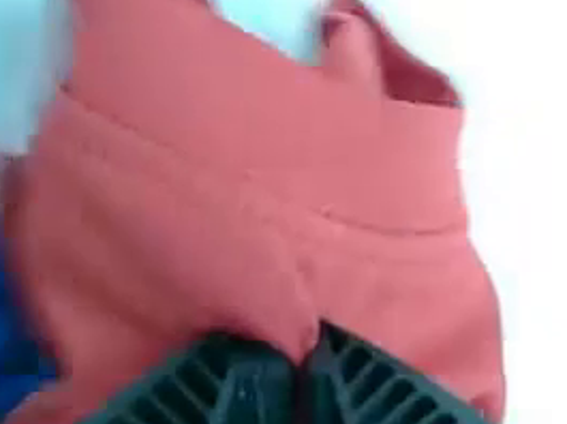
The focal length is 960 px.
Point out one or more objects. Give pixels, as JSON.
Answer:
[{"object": "red shirt", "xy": [281, 180]}]

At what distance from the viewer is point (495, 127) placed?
212mm

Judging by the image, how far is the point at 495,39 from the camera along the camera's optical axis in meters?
0.204

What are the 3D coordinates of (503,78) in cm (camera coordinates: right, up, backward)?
(4.8, 2.9, -20.7)

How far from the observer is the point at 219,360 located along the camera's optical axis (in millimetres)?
123

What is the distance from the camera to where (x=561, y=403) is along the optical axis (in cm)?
23.7

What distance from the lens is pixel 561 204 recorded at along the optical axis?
21.7 cm

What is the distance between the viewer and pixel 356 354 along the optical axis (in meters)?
0.124

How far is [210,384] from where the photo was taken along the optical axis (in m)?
0.115

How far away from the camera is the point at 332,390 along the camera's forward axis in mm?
117

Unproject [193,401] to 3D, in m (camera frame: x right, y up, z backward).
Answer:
(-0.010, -0.022, -0.112)
